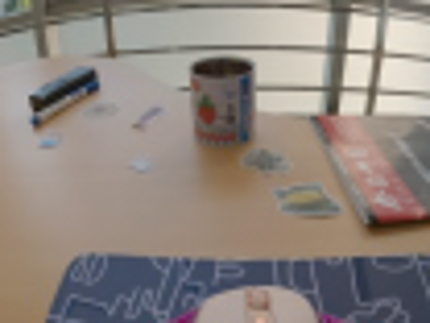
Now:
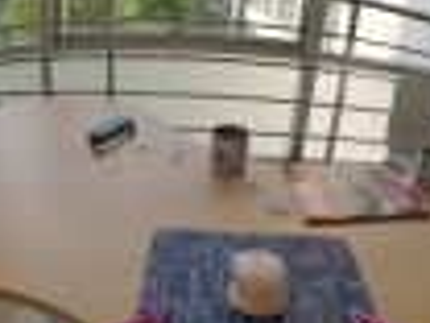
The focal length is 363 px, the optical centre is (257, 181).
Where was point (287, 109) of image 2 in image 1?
[320, 59]
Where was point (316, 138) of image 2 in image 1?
[355, 91]
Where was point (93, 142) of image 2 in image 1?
[34, 108]
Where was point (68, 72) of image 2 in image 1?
[64, 36]
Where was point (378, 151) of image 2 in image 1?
out of view
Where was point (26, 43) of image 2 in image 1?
[17, 12]
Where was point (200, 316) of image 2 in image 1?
out of view
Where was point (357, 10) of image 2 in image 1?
out of view
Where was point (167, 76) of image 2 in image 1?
[176, 30]
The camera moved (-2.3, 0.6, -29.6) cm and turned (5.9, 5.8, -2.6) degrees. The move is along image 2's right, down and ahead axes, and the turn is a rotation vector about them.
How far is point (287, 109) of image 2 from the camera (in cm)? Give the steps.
In image 1: (320, 59)
Lens distortion: too large to triangulate
Depth by eye ≈ 216.2 cm
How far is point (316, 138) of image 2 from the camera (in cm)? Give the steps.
In image 1: (355, 91)
Lens distortion: too large to triangulate
Depth by eye ≈ 219.3 cm
